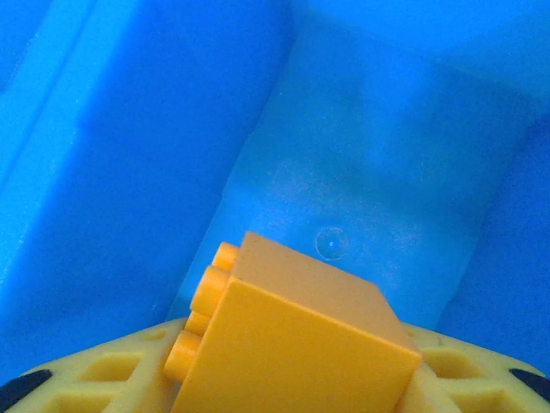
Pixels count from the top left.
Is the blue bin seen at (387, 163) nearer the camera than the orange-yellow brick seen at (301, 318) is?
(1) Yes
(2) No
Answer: 2
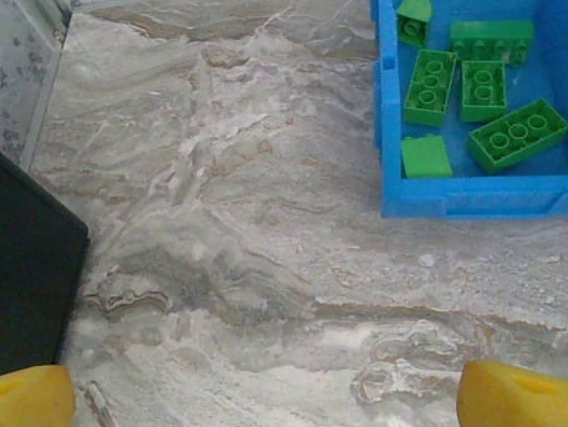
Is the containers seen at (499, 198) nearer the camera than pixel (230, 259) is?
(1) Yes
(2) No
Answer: 1
